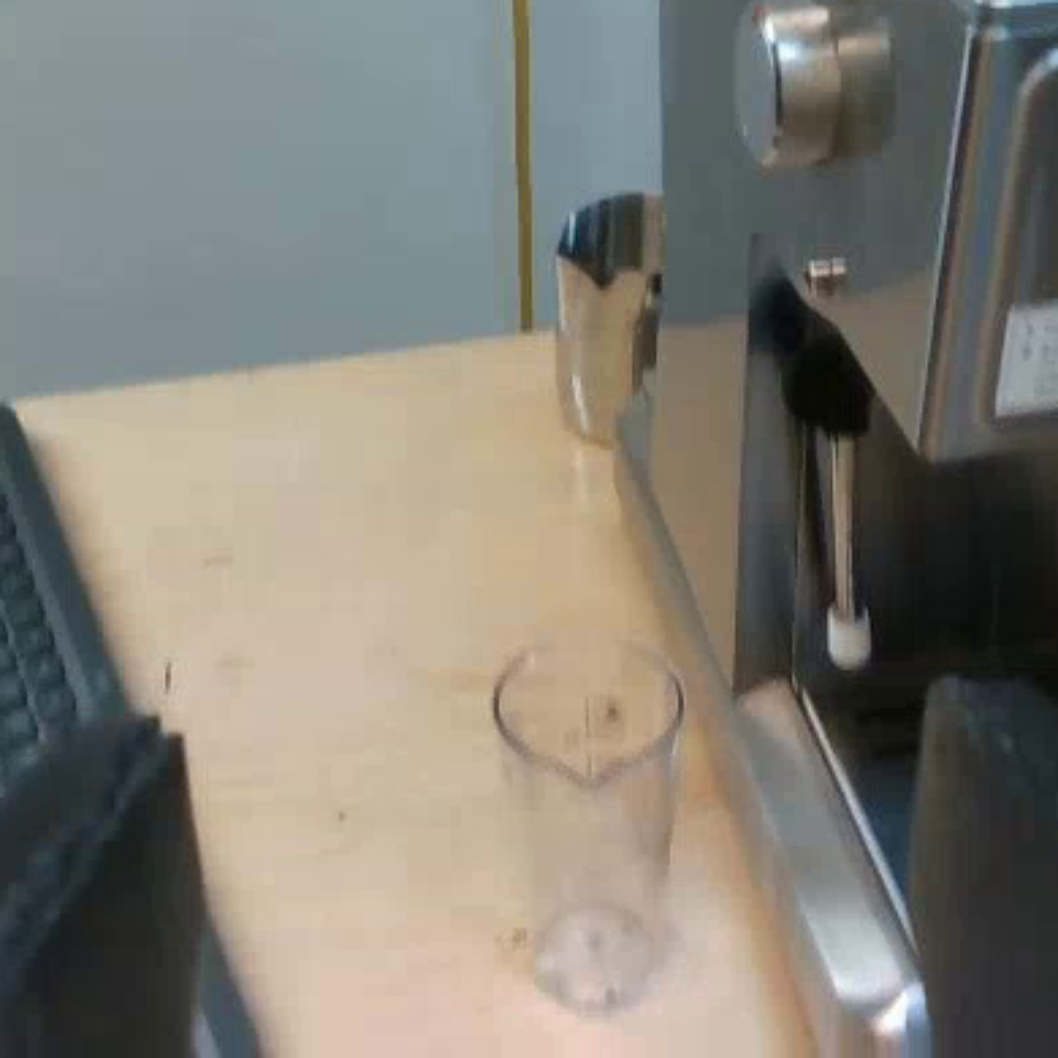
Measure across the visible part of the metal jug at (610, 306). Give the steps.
Real span ≈ 10.9 cm
Endpoints: (610, 196), (610, 446)
Span in pixels = 446 − 196 = 250 px
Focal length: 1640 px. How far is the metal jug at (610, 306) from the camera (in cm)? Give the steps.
Distance = focal length × real span ÷ span in pixels = 1640 × 10.9 ÷ 250 = 71.5 cm
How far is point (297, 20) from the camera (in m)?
1.01
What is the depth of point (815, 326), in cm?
44.6
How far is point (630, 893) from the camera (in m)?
0.47
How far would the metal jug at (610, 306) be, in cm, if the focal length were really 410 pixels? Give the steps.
Distance = focal length × real span ÷ span in pixels = 410 × 10.9 ÷ 250 = 17.9 cm
